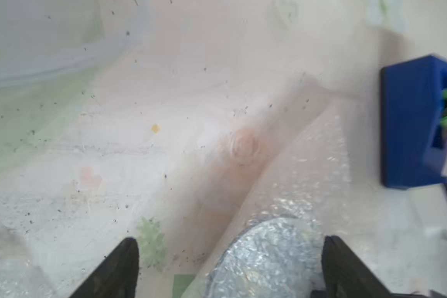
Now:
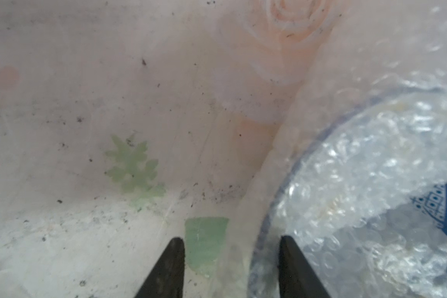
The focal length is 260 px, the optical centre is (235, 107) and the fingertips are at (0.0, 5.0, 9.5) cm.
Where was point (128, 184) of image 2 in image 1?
[145, 248]
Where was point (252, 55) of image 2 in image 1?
[221, 174]
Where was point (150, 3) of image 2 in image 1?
[173, 146]
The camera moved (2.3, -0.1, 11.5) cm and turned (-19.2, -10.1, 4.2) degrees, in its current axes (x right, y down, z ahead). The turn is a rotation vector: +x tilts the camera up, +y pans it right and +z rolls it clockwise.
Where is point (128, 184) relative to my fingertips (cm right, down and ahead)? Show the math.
Same point in image 1: (145, 248)
Lens distortion: small
With the camera's turn undone = (145, 248) rotated by (19.2, 10.1, -4.2) degrees = (207, 150)
Shift in x = 207 - 128 = 79 px
Pixels from centre = 207 - 235 = -28 px
Depth = (focal length * move right - pixels from centre * move ahead) / shift = (260 * 2.3 - (-28) * 11.5) / 79 = (598 - (-322)) / 79 = 920 / 79 = 11.6 cm
Right of the camera ≈ -4.8 cm
Down from the camera ≈ 3.2 cm
From the fingertips = (right, down, depth) - fingertips = (-4.8, 3.2, 11.6) - (0.0, 5.0, 9.5) = (-4.8, -1.8, 2.1) cm
Between the fingers? no
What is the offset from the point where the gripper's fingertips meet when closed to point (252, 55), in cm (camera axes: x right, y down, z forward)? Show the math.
Same point in image 1: (221, 174)
Lens distortion: small, but non-square pixels can throw off triangulation
Estimated depth ≈ 12.4 cm
Right of the camera = (x - centre x) * depth / focal length = (252 - 235) * 12.4 / 260 = 0.8 cm
Down from the camera = (y - centre y) * depth / focal length = (55 - 107) * 12.4 / 260 = -2.5 cm
From the fingertips = (right, down, depth) - fingertips = (0.8, -2.5, 12.4) - (0.0, 5.0, 9.5) = (0.8, -7.5, 2.9) cm
Between the fingers? no
